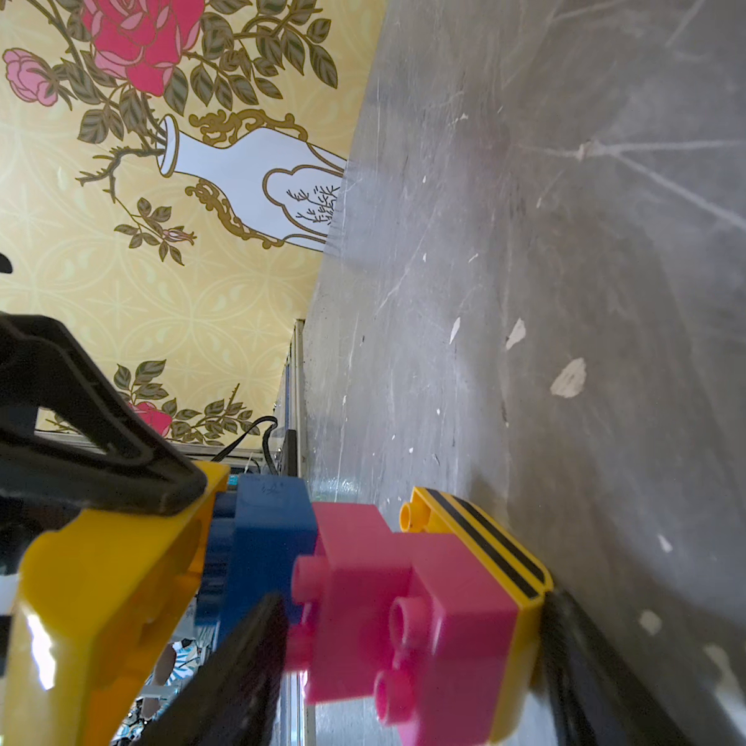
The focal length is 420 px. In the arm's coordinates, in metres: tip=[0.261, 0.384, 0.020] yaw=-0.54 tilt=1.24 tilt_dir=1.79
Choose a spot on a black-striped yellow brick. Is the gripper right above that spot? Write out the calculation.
Black-striped yellow brick: at (484, 543)
Spot straight below the gripper: (413, 615)
Offset right in the image: about -0.007 m, after correcting for the viewing angle (in raw pixels, the point is right of the landing spot)
Offset up in the image: about 0.013 m
Image right, in the arm's axes = (cos(yaw), sin(yaw)) = (cos(-0.54), sin(-0.54)) = (0.858, -0.514)
Image up, in the arm's axes = (-sin(yaw), cos(yaw)) = (0.514, 0.858)
Move = offset right * image right + offset up * image up = -0.007 * (0.858, -0.514) + 0.013 * (0.514, 0.858) = (0.001, 0.015) m
New position = tip + move = (0.261, 0.384) + (0.001, 0.015) = (0.262, 0.399) m
Distance to move = sqrt(0.001^2 + 0.015^2) = 0.015 m
Lined up (within 0.02 m)? 0.015 < 0.02, so yes
